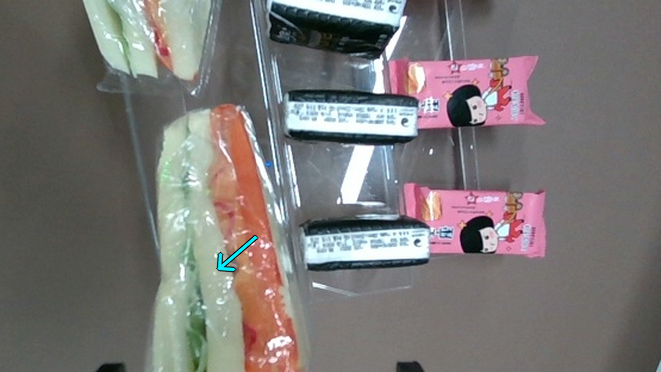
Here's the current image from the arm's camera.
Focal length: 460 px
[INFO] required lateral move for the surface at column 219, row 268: left
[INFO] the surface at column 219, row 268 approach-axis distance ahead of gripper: 2.4cm
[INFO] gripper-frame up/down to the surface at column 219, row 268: up by 2.8cm
